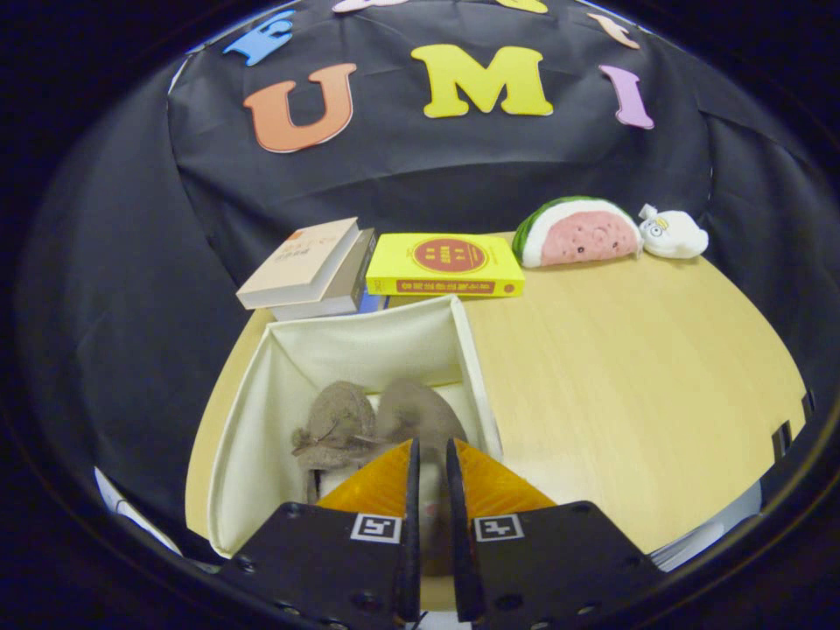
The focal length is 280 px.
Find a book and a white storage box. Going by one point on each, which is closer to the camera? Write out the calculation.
Book: pixel (423, 263), depth ≈ 46.5 cm
White storage box: pixel (409, 342), depth ≈ 24.6 cm
Comparison: 24.6 < 46.5
Answer: white storage box
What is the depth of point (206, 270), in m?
0.660
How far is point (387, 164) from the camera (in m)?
0.632
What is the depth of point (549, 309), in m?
0.438
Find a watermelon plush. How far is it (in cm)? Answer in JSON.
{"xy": [579, 230], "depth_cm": 47.1}
